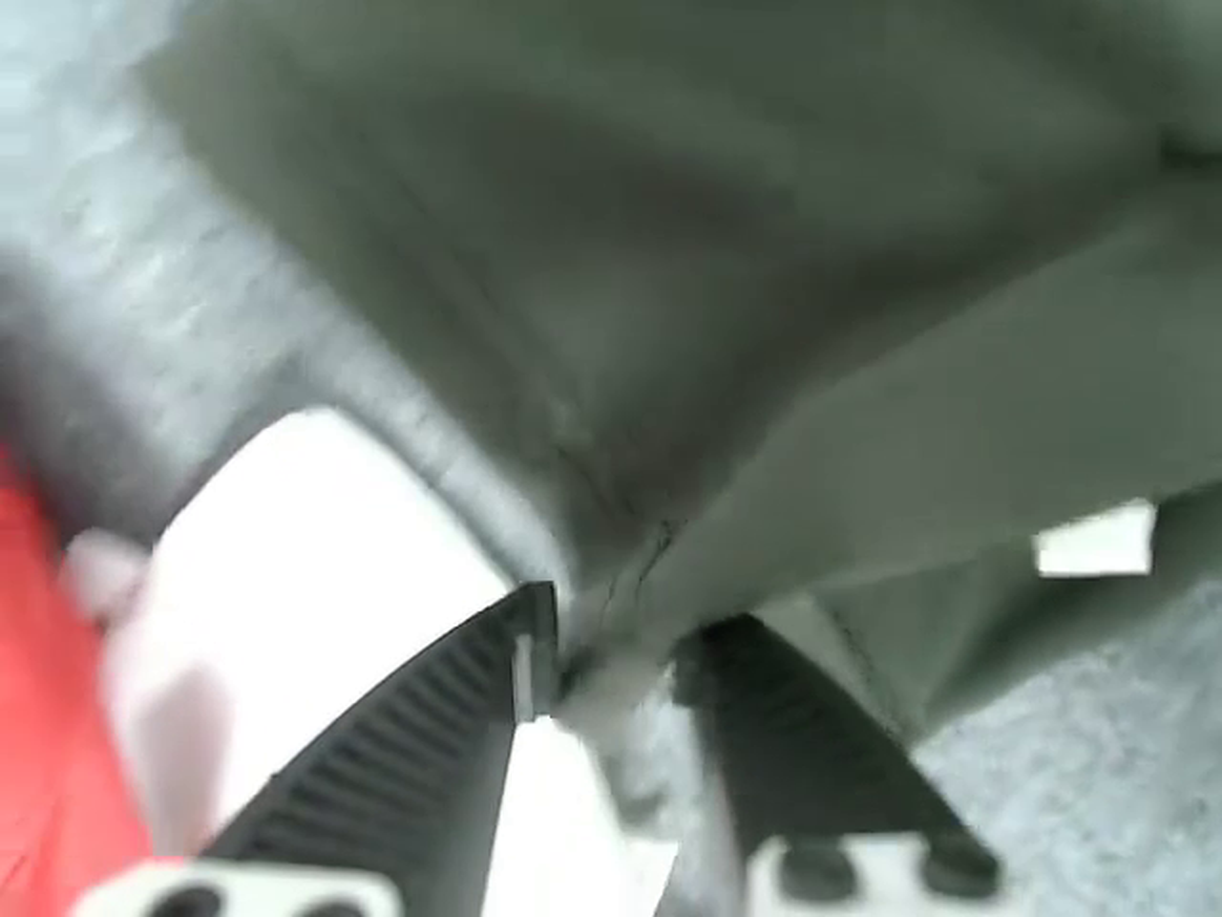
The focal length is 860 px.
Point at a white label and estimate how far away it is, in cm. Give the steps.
Location: (1096, 539)
Opposite edges: (1033, 544), (1151, 537)
Size in pixels = sqrt((1151 - 1033)^2 + (544 - 537)^2) = 118 px
True size ≈ 1.9 cm
Depth = focal length * true size / size in pixels = 860 * 1.9 / 118 = 13.8 cm
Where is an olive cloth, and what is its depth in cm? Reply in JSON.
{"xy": [766, 289], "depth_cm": 13.9}
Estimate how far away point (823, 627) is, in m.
0.148
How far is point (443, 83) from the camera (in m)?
0.128
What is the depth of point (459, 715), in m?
0.103
